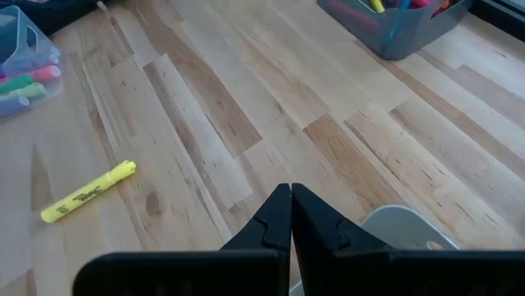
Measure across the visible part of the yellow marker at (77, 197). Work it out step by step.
Physical span ≈ 12.5 cm
Opposite edges: (42, 219), (135, 163)
Span in pixels = √((135 - 42)² + (219 - 163)²) = 109 px
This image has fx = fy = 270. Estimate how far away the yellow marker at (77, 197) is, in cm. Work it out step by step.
Distance = focal length · physical span / span in pixels = 270 · 12.5 / 109 = 31.0 cm
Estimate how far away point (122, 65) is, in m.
0.43
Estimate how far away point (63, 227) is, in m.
0.32
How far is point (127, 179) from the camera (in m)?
0.34
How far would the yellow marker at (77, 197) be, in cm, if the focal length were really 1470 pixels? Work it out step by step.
Distance = focal length · physical span / span in pixels = 1470 · 12.5 / 109 = 168.6 cm
